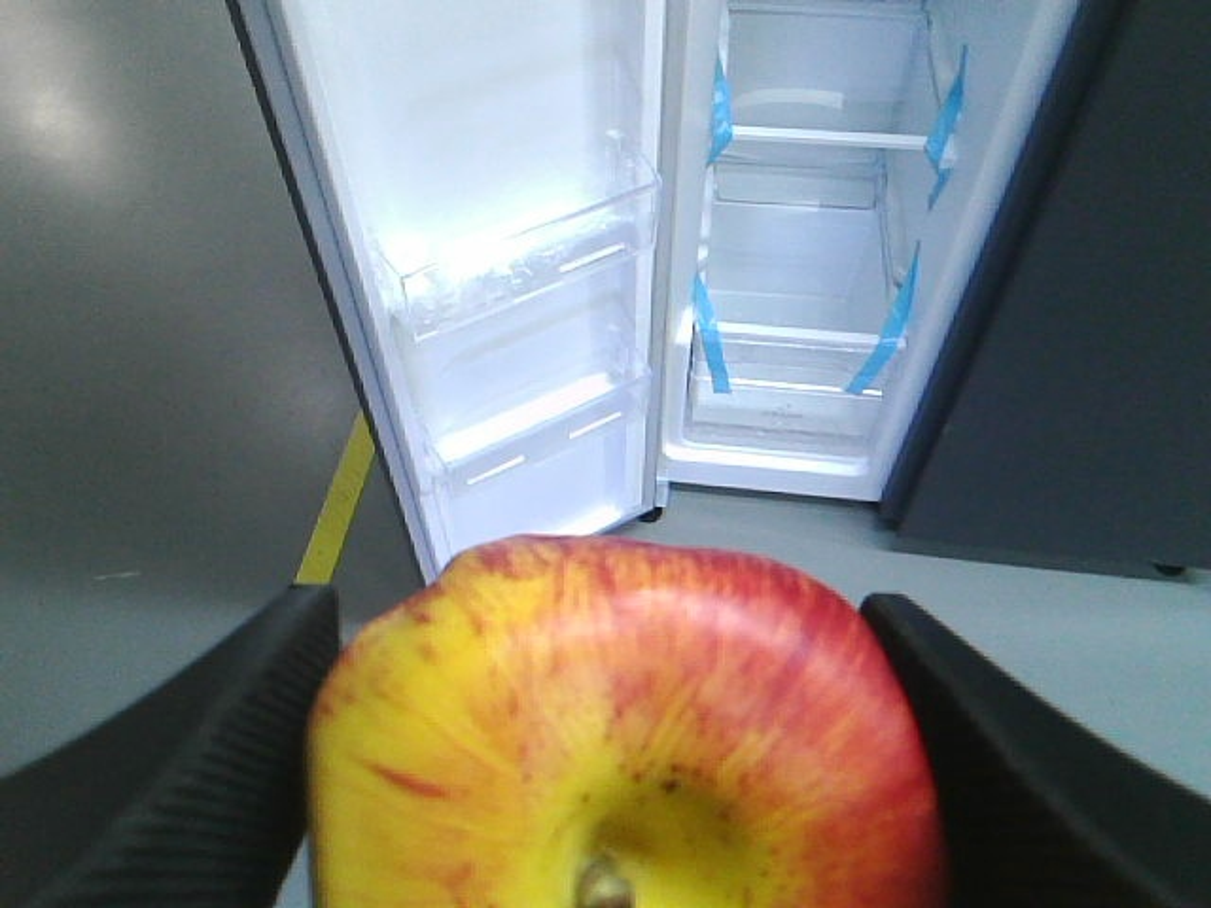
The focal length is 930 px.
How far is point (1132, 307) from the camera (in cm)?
106.9
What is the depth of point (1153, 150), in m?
0.92
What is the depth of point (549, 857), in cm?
8.8
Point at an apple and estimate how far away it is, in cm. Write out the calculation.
Pixel: (625, 727)
Edge pixels: (313, 722), (914, 722)
Apparent span = 914 - 313 = 601 px
Actual span ≈ 6.0 cm
Distance = focal length · actual span / apparent span = 930 · 6.0 / 601 = 9.3 cm
